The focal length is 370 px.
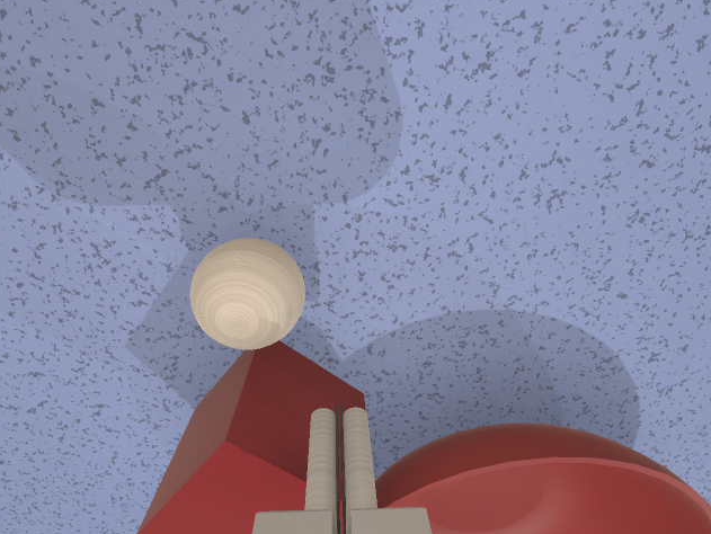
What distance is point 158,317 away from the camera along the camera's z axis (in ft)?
0.554

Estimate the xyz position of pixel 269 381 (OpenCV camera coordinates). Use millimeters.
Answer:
(-35, 47, 151)

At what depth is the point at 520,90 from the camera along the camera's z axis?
5.43 inches

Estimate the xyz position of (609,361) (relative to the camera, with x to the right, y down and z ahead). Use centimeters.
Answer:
(12.7, 4.7, 19.0)

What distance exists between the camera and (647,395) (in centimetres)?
20.0

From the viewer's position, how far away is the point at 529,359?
0.615 feet

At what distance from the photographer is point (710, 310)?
18.0 centimetres

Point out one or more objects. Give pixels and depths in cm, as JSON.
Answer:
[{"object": "ball", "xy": [247, 293], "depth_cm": 12.1}, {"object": "cube", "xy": [243, 456], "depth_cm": 11.9}, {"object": "bowl", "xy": [552, 507], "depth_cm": 22.8}]

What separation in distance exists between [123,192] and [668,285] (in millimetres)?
239

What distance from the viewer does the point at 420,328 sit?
0.177 metres

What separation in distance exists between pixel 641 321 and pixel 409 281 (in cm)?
11.4

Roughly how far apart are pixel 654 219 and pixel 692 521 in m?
0.143

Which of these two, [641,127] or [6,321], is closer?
[641,127]

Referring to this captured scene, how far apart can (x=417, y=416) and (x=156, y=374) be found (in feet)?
0.451

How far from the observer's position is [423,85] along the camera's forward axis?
0.135 meters

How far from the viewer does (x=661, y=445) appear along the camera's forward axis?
0.709 ft

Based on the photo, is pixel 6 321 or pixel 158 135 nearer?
pixel 158 135
